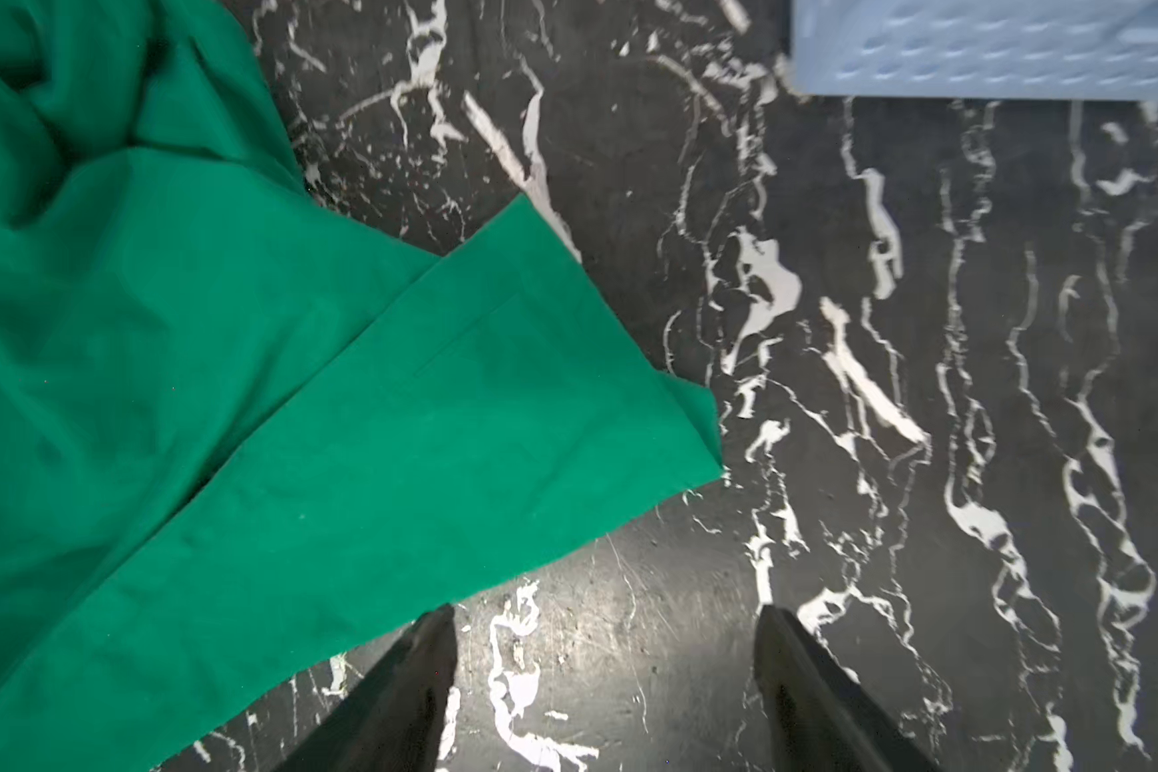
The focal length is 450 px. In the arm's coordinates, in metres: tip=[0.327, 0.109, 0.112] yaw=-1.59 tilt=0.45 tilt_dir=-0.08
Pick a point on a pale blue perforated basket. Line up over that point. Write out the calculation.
Pale blue perforated basket: pixel (1025, 42)
Where the gripper would land: (603, 505)
Error right in the image ≈ 0.141 m
Error up in the image ≈ 0.158 m
Image right, in the arm's axes = (cos(yaw), sin(yaw)) = (cos(-1.59), sin(-1.59)) = (-0.019, -1.000)
Image up, in the arm's axes = (-sin(yaw), cos(yaw)) = (1.000, -0.019)
Move = error right × image right + error up × image up = 0.141 × (-0.019, -1.000) + 0.158 × (1.000, -0.019) = (0.155, -0.144) m
Goal = tip + move = (0.327, 0.109) + (0.155, -0.144) = (0.482, -0.035) m
Length of the move = √(0.155² + (-0.144)²) = 0.212 m
Lined up before moving (within 0.02 m)? 0.212 ≥ 0.02, so no
